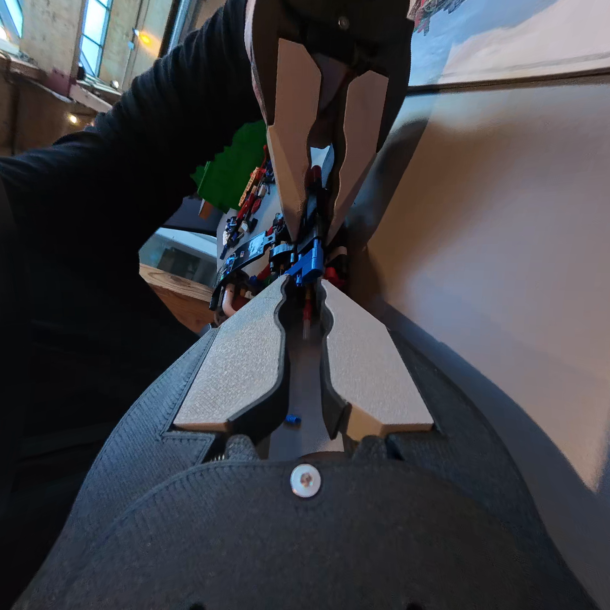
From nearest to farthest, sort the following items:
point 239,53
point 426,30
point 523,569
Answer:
point 523,569
point 426,30
point 239,53

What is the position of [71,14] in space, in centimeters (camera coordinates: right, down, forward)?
(-304.4, -378.0, 332.9)

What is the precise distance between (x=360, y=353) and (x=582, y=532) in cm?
7.4

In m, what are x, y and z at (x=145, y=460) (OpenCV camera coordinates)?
(-0.035, 0.034, 0.056)

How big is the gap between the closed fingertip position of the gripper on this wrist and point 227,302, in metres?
0.080

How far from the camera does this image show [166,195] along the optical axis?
36.3 centimetres

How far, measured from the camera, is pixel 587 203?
0.295 feet

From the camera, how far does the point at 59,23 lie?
3353mm

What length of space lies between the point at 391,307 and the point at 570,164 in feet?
0.297

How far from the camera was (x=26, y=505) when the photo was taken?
7.17 inches

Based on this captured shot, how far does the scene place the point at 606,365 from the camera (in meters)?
0.075

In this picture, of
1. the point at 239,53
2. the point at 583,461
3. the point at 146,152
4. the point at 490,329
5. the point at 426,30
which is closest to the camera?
the point at 583,461

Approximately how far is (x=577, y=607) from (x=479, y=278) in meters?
0.100

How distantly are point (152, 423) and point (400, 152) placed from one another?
21.5cm

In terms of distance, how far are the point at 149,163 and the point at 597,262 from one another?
1.359ft

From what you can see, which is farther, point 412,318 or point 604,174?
point 412,318

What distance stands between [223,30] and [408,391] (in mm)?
326

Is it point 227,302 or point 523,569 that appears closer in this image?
point 523,569

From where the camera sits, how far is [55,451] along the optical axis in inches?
8.31

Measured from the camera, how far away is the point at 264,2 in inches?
5.05

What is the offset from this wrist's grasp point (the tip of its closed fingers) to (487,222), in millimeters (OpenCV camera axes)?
(84, -24, -36)

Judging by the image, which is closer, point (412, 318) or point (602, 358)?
point (602, 358)

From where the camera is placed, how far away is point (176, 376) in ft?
0.249

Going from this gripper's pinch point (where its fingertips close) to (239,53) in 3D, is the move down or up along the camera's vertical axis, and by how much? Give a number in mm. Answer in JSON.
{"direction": "up", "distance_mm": 213}

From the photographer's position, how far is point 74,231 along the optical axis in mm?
297

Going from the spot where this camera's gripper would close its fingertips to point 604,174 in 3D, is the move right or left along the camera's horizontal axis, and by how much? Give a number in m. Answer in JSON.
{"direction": "right", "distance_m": 0.104}

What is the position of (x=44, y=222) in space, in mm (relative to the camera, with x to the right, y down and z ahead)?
(-280, -88, 275)
